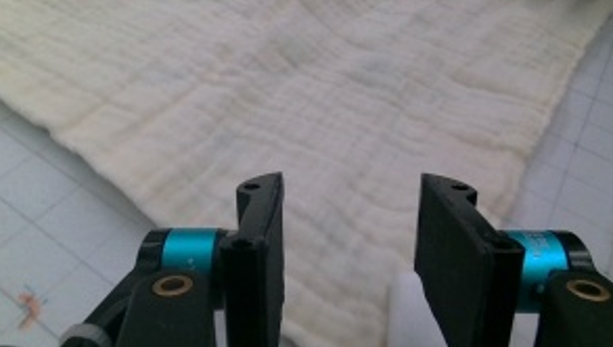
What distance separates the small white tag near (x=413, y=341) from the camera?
131mm
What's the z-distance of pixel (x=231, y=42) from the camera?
219mm
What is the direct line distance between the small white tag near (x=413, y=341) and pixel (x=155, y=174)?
103mm
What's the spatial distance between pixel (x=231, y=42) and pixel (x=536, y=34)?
167mm
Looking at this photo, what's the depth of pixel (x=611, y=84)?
230mm
